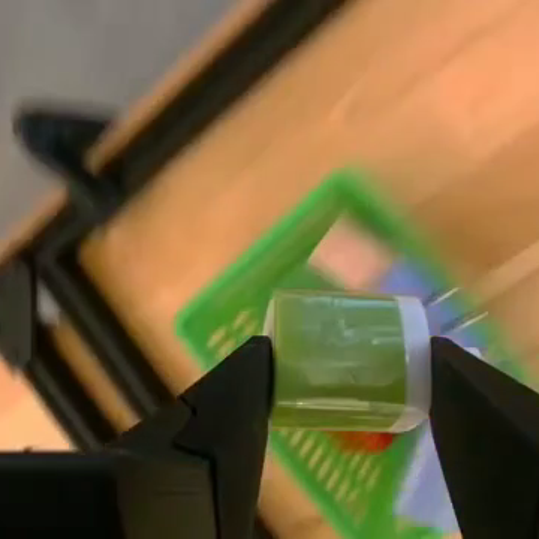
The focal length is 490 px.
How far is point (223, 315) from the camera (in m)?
0.236
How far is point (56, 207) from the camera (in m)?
0.277
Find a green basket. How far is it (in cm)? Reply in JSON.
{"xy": [223, 310], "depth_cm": 23.3}
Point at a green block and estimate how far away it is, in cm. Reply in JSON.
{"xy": [345, 360], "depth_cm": 9.9}
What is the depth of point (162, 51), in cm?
113.1
